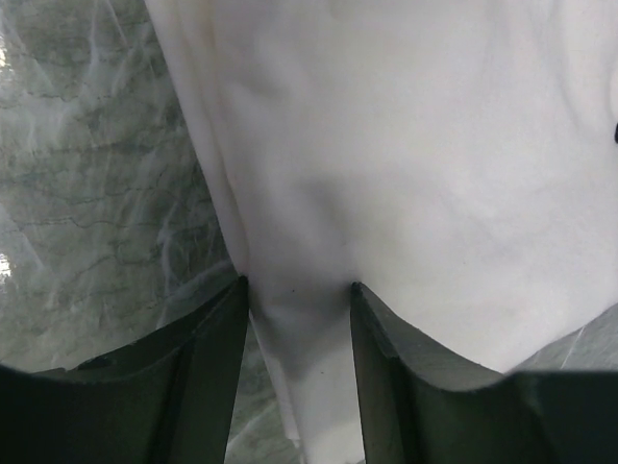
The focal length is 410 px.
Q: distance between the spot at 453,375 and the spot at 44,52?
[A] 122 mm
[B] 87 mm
A
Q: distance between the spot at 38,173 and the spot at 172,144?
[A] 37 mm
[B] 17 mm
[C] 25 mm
A
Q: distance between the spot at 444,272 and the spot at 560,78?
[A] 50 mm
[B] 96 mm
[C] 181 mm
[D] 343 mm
B
